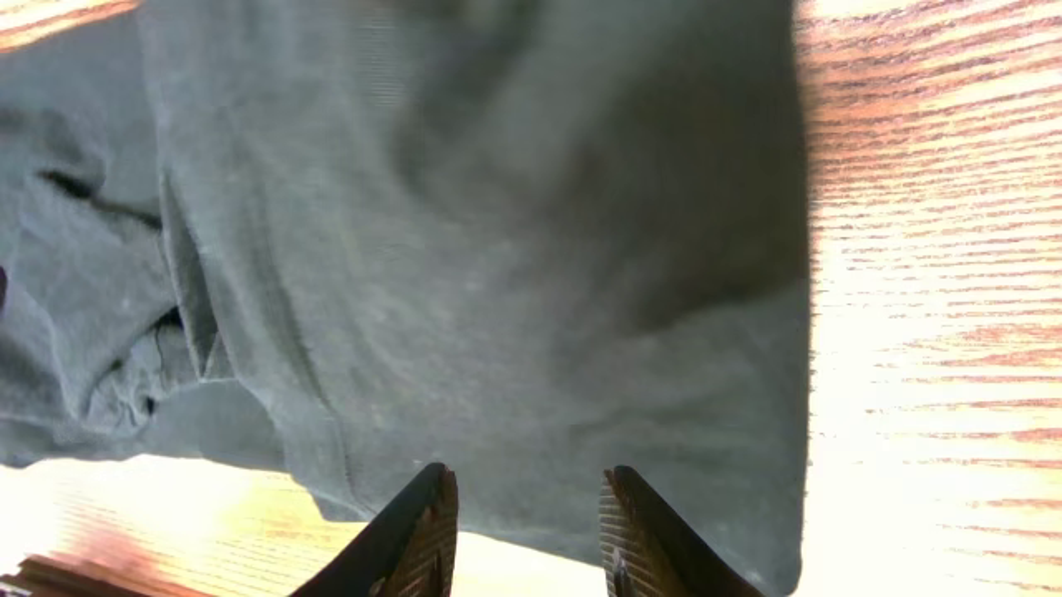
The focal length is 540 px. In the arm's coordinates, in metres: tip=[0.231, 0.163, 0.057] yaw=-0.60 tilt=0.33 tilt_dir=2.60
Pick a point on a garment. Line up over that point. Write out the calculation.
Garment: pixel (473, 249)
Where the gripper would land: (604, 325)
Error right in the picture ≈ -0.038 m
Error up in the picture ≈ 0.019 m
Picture right, in the arm's axes = (cos(yaw), sin(yaw)) = (cos(-0.60), sin(-0.60)) = (0.825, -0.565)
Picture up, in the arm's axes = (-sin(yaw), cos(yaw)) = (0.565, 0.825)
Move = error right × picture right + error up × picture up = -0.038 × (0.825, -0.565) + 0.019 × (0.565, 0.825) = (-0.021, 0.037) m
New position = tip + move = (0.231, 0.163) + (-0.021, 0.037) = (0.210, 0.200) m
Distance to move = √((-0.021)² + 0.037²) = 0.043 m
Lined up before the move (within 0.02 m)? 0.043 ≥ 0.02, so no
